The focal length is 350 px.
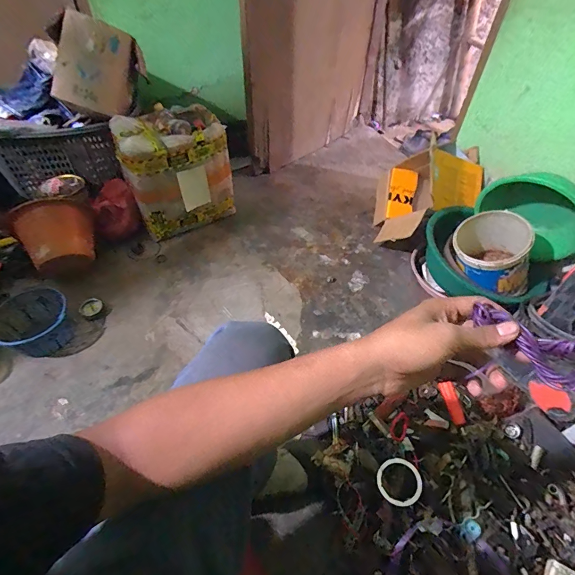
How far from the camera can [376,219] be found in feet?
4.19

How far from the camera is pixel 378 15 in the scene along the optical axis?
60.22 inches

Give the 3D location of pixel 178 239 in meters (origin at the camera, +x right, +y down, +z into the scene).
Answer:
(-0.385, -0.170, 1.246)

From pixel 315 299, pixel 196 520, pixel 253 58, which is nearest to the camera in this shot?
pixel 196 520

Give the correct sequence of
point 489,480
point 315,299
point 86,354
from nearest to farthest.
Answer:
point 489,480
point 86,354
point 315,299

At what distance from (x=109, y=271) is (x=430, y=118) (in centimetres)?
195.9

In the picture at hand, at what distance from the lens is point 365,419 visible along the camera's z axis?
0.77 m

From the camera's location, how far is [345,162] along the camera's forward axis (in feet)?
5.19

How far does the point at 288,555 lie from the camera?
2.150 ft

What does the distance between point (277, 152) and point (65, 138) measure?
2.582 ft

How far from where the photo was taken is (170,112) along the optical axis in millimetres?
1190

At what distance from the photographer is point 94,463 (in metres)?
0.27

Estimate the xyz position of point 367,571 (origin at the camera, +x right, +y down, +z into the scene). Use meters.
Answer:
(0.144, 0.509, 0.634)

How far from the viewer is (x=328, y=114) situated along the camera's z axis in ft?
5.33

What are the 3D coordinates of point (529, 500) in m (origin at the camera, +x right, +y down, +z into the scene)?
(0.471, 0.414, 0.689)

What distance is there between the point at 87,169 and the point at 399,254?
114.4 cm

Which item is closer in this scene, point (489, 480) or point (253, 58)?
point (489, 480)

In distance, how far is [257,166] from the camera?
1.53 m

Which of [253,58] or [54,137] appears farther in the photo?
[253,58]

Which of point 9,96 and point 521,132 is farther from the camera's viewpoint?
point 9,96

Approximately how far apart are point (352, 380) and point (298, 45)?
1372 millimetres

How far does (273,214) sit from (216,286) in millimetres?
402

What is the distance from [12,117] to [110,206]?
0.45 metres
